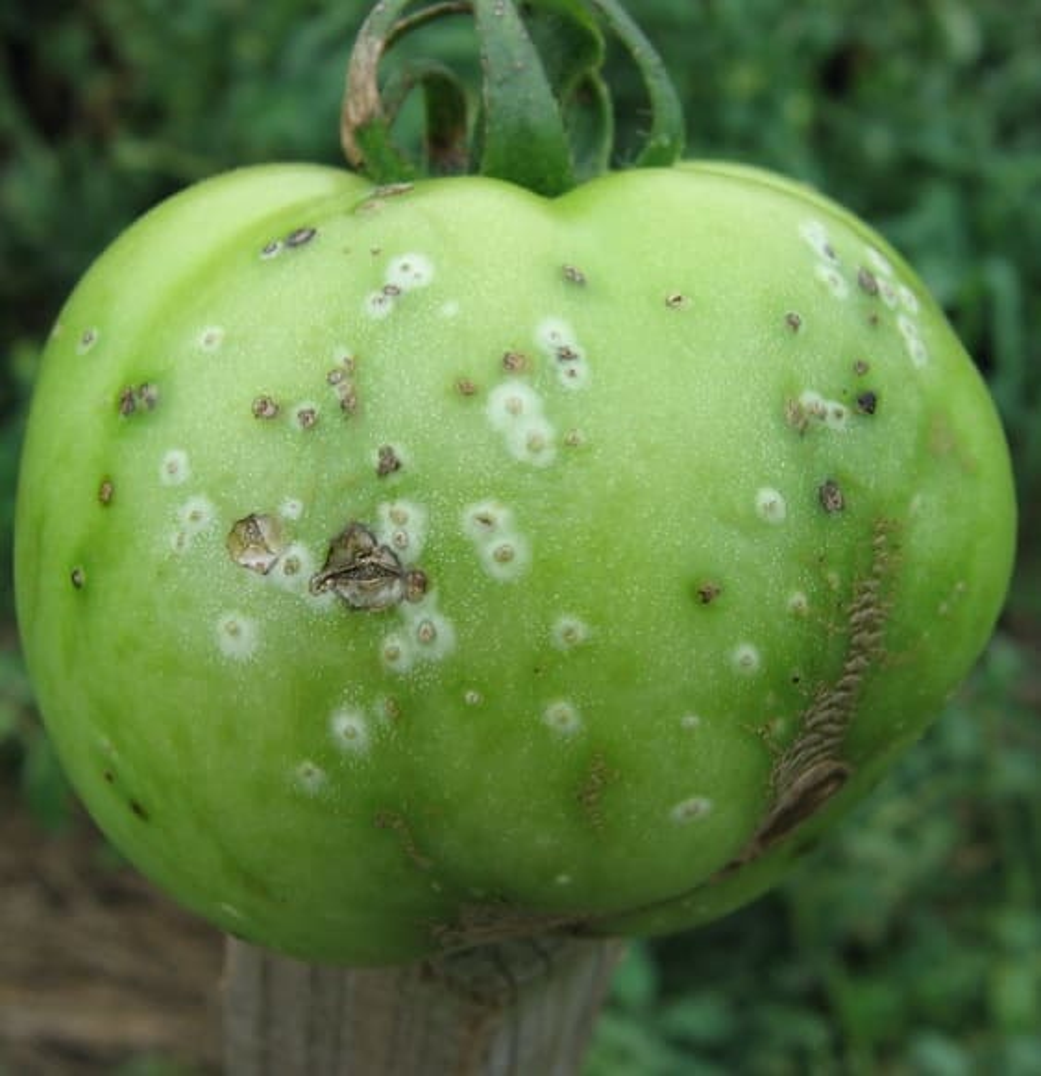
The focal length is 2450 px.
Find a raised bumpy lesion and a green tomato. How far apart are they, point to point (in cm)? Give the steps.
Raised bumpy lesion: pixel (829, 714), depth ≈ 21.1 cm
Green tomato: pixel (498, 550), depth ≈ 19.2 cm
Gap in the image plane ≈ 3.2 cm
Depth gap = 21.1 - 19.2 = 1.9 cm
Total distance = √(gap in the image plane² + depth gap²) = √(3.2² + 1.9²) = 3.7 cm
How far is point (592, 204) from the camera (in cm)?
20.7
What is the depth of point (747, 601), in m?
0.20
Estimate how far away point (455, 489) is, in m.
0.19
